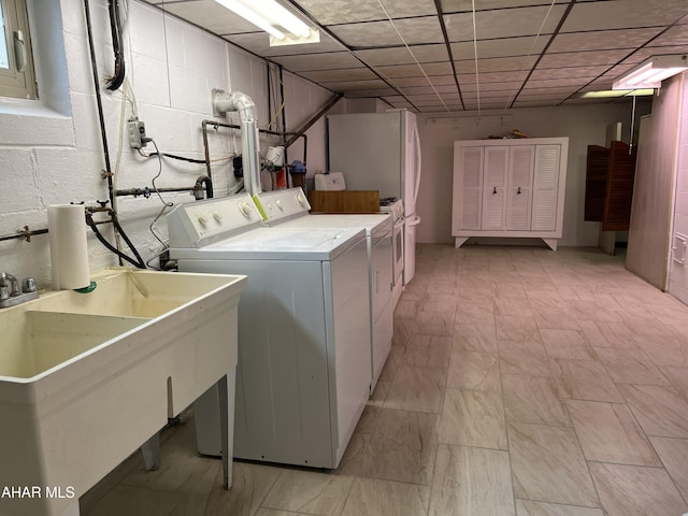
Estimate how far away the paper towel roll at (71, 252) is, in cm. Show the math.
Edges: (66, 204), (71, 290)
Actual size ≈ 27.9 cm
Size in the image = √((71 − 66)² + (290 − 204)²) = 86 px
Focal length ≈ 490 px
Depth = focal length × actual size / size in the image = 490 × 27.9 / 86 = 159.0 cm
